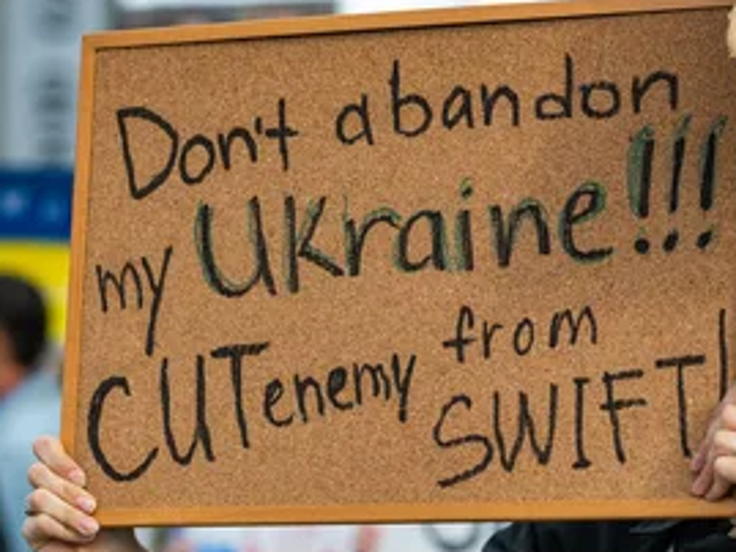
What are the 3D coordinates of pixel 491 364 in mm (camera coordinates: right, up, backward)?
(134, -96, -2745)

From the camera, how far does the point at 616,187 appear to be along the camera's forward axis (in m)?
2.70

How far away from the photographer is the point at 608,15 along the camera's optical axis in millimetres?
2739

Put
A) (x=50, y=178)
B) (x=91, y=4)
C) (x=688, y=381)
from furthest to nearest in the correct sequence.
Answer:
(x=91, y=4) > (x=50, y=178) > (x=688, y=381)

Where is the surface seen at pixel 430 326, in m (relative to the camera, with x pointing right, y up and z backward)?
(0.07, -0.06, -2.79)

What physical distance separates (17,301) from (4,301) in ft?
0.14

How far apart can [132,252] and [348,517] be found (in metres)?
0.41

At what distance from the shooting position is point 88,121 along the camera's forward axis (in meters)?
2.95

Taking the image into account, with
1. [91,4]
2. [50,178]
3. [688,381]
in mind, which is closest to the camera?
[688,381]

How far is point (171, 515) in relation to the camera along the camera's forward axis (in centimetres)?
284

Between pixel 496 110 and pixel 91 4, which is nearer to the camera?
pixel 496 110

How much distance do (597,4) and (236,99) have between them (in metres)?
0.44

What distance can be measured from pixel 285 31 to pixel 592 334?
0.52 m

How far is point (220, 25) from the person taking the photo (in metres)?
2.93

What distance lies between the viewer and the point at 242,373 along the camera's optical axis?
2.86 metres

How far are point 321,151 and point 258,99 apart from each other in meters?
0.10

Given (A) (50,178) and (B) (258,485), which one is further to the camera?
(A) (50,178)

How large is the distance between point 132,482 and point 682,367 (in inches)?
25.7

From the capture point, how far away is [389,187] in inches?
111

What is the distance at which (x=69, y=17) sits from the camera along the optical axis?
1540cm

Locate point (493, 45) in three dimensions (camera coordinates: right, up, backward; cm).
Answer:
(14, 26, -280)

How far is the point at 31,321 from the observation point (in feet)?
24.9
